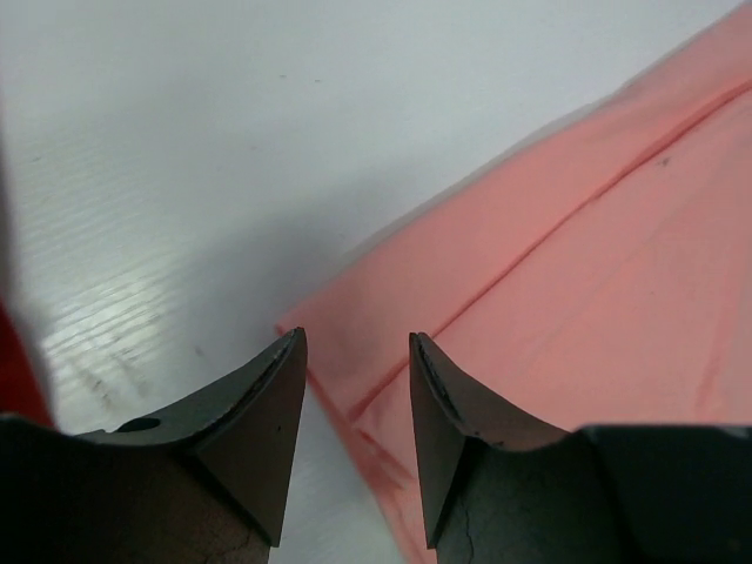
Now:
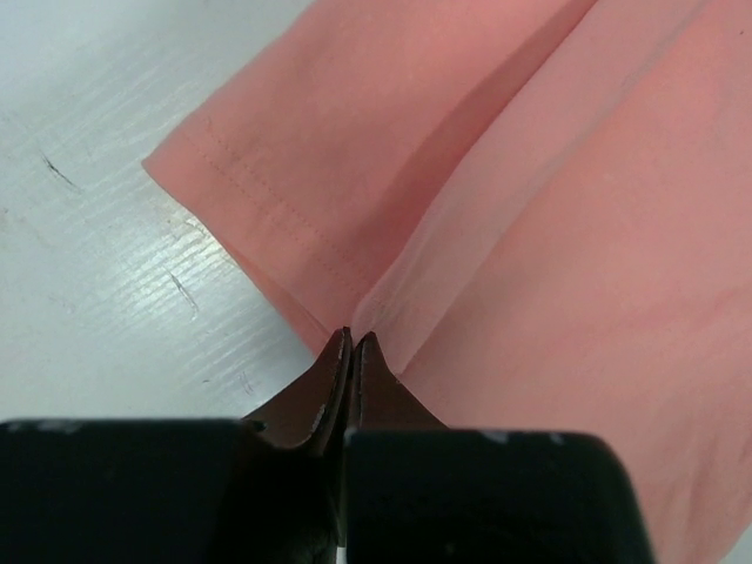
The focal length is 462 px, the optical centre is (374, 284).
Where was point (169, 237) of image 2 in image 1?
hidden
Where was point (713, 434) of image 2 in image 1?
out of view
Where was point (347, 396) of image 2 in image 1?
on the gripper
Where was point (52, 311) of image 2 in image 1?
hidden
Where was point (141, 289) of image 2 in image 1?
hidden
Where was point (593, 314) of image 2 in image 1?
hidden
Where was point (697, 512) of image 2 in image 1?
out of view
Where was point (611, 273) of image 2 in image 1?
hidden
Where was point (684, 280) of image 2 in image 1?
hidden
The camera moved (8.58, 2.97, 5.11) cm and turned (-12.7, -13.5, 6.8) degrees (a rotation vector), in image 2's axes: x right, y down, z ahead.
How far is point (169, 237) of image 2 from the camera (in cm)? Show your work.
Match in image 1: hidden, so can't triangulate
Depth by eye ~ 16.3 cm
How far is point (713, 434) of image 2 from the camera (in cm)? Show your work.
Match in image 1: out of view, so can't triangulate
Depth by eye ~ 20.6 cm
